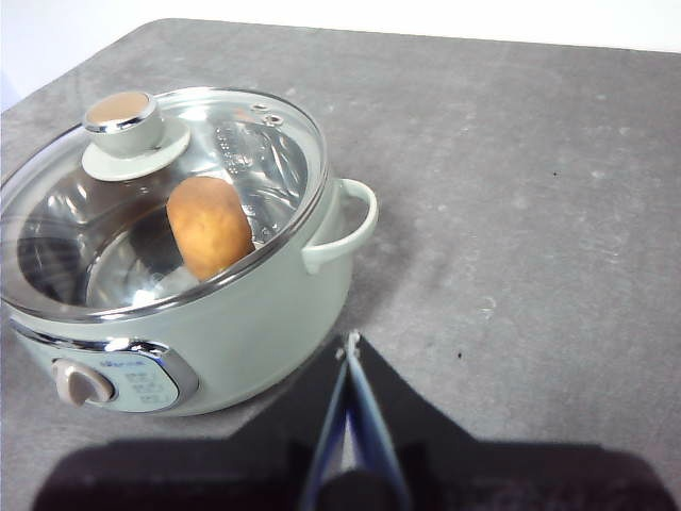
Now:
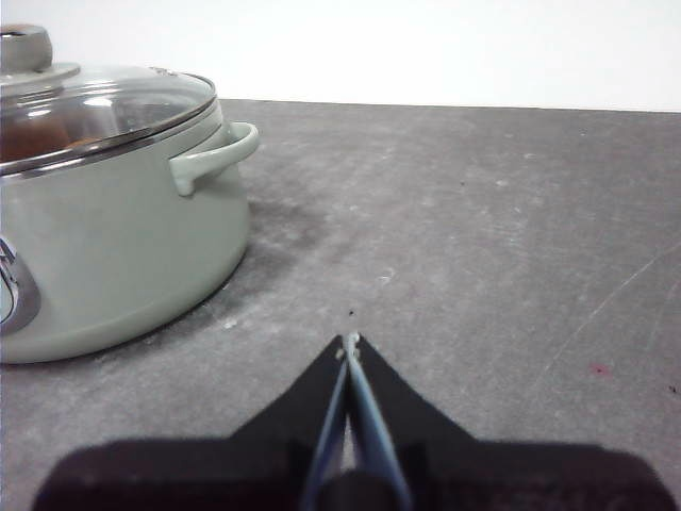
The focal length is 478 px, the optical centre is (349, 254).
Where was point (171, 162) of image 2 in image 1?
[303, 251]
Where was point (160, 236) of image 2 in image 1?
[293, 314]
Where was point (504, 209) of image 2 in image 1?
[603, 215]
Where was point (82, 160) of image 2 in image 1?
[234, 276]
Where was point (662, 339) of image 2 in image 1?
out of view
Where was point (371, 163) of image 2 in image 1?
[452, 138]
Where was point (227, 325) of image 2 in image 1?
hidden
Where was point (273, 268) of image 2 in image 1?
[375, 294]
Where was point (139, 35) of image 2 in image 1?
out of view
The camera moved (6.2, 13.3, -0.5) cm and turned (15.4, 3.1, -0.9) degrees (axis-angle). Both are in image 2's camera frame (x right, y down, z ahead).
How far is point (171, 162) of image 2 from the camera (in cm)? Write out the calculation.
Same point in image 1: (303, 251)
Lens distortion: small
With the camera's turn undone = (303, 251) rotated by (-15.4, -3.1, 0.9) degrees = (273, 382)
Disparity in y = 382 − 162 = 220 px
Pixels from centre = 382 − 254 = 128 px
Depth = (focal length × move down − pixels from centre × move ahead) ÷ disparity = (478 × 13.3 − 128 × (-0.5)) ÷ 220 = (6357.4 − (-64)) ÷ 220 = 6421.4 ÷ 220 = 29.2 cm
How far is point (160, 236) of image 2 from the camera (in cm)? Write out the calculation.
Same point in image 1: (293, 314)
Lens distortion: small
With the camera's turn undone = (293, 314) rotated by (-15.4, -3.1, 0.9) degrees = (259, 452)
Disparity in y = 452 − 236 = 216 px
Pixels from centre = 452 − 254 = 198 px
Depth = (focal length × move down − pixels from centre × move ahead) ÷ disparity = (478 × 13.3 − 198 × (-0.5)) ÷ 216 = (6357.4 − (-99)) ÷ 216 = 6456.4 ÷ 216 = 29.9 cm
